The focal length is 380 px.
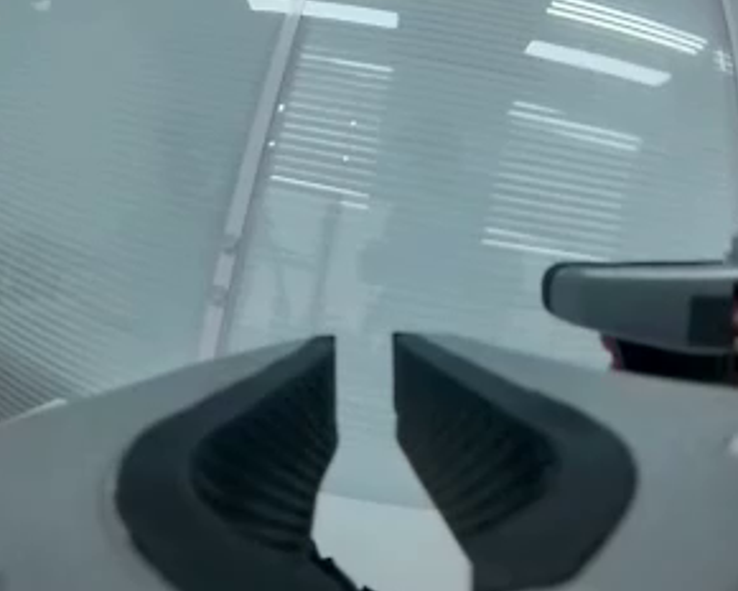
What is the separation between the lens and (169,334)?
2.329 ft

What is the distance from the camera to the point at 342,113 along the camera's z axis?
670 millimetres

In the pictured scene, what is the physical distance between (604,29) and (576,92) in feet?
0.67

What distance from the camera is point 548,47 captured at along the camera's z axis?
0.66m

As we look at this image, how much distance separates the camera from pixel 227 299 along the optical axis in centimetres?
70.1

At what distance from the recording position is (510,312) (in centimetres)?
72.5

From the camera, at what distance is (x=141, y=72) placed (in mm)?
643

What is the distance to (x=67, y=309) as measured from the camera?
2.305 ft

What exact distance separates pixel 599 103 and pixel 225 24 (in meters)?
0.84

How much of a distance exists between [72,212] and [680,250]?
1298 millimetres

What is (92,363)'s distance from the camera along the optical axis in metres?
0.72

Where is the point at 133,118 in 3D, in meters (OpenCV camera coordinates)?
(-0.498, -0.337, 0.656)

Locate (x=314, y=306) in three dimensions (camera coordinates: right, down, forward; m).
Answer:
(-0.098, 0.023, 0.715)

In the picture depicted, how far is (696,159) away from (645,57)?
265 mm

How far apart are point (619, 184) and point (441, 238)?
39.9 cm

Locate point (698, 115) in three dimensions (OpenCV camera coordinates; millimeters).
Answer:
(795, -349, 689)

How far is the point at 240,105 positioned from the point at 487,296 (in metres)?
0.60

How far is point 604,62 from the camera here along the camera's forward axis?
26.35 inches

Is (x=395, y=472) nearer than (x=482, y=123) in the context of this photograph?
No

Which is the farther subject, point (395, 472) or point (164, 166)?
point (395, 472)
